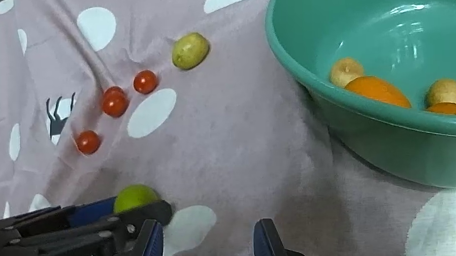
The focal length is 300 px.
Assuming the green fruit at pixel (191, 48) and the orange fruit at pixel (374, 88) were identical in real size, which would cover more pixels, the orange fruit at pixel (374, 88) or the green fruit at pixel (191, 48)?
The orange fruit.
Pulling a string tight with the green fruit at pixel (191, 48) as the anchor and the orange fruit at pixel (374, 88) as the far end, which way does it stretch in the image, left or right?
Right.
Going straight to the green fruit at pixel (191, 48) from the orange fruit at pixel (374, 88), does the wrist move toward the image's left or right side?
Left.
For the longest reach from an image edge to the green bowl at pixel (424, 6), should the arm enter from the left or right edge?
Left.
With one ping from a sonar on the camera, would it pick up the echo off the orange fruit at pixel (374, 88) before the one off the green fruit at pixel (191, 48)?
Yes.
